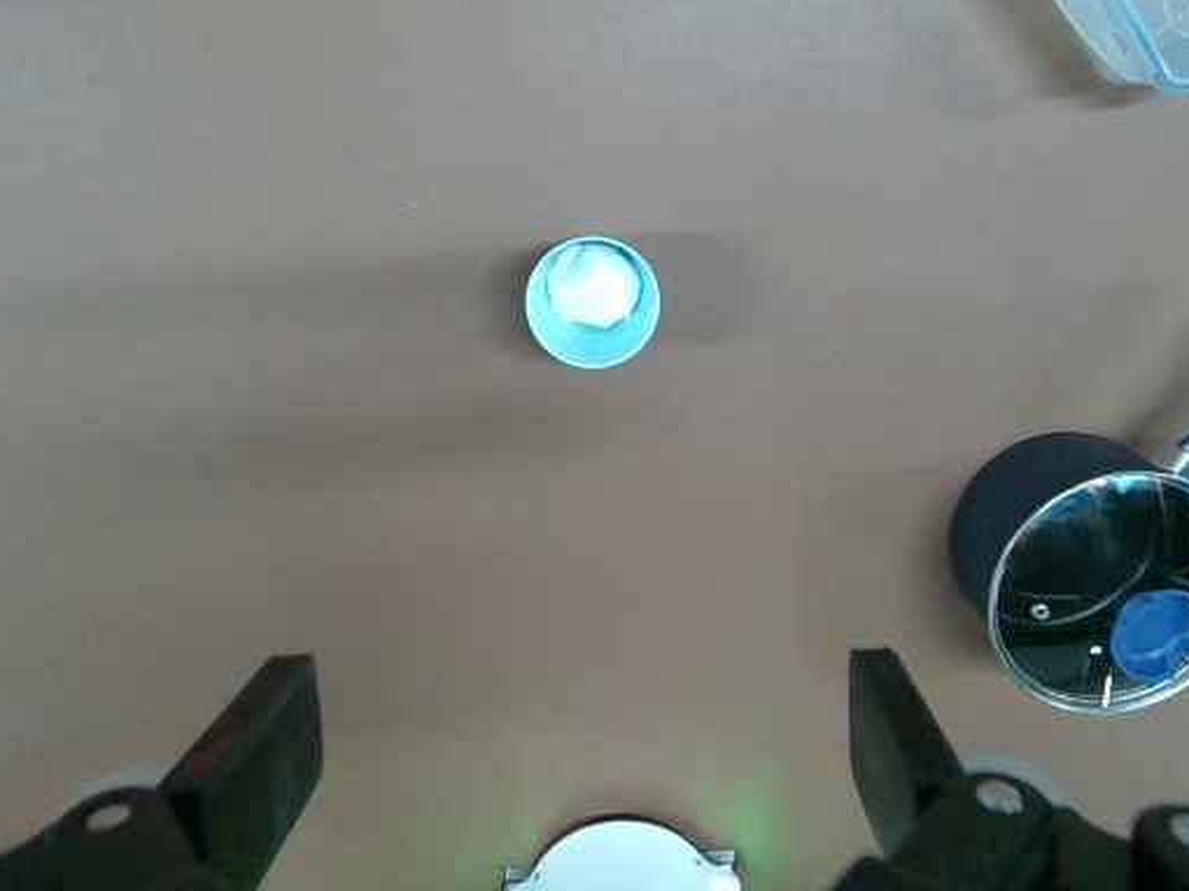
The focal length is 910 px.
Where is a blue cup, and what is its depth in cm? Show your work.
Location: (581, 344)
Endpoints: (525, 302), (658, 302)
Size in the image = 658 - 525 = 133 px
True size ≈ 8.5 cm
Depth = focal length · true size / size in the image = 910 · 8.5 / 133 = 58.2 cm
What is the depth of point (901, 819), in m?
0.118
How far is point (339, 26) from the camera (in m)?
0.559
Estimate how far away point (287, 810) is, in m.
0.138
